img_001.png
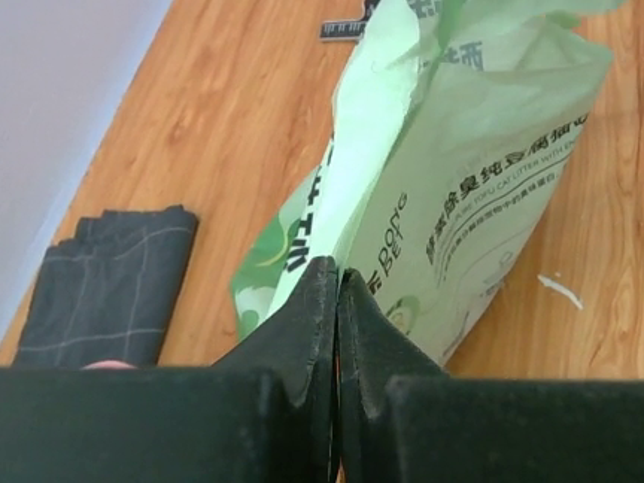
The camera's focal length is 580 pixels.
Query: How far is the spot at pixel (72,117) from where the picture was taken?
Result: about 756 mm
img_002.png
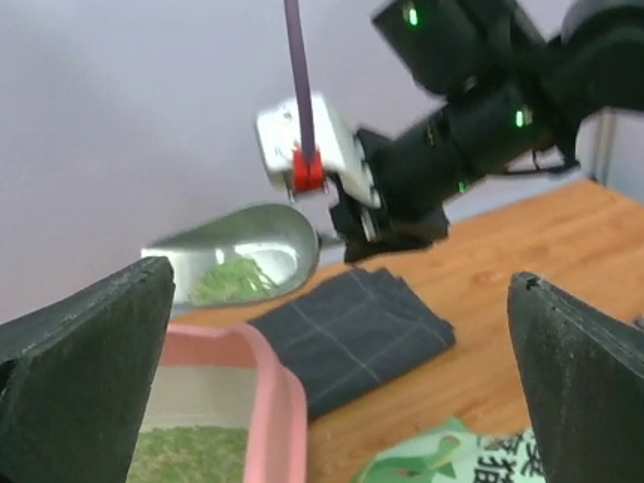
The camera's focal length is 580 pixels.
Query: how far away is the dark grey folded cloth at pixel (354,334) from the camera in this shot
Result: about 724 mm
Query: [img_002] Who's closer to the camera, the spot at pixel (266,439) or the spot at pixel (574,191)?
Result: the spot at pixel (266,439)
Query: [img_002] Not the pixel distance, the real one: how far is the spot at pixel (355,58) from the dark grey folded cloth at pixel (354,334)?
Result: about 375 mm
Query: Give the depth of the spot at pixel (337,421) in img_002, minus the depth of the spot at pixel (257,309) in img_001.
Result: 350 mm
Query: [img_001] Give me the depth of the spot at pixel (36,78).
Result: about 717 mm
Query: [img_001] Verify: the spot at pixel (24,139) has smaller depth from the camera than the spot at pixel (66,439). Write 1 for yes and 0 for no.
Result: 0
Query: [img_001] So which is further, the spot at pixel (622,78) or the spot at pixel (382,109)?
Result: the spot at pixel (622,78)
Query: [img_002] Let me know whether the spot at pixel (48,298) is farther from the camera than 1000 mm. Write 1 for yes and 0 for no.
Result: 0
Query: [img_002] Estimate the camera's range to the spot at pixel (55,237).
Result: about 740 mm
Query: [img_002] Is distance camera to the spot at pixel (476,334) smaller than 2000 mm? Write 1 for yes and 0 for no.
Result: 1
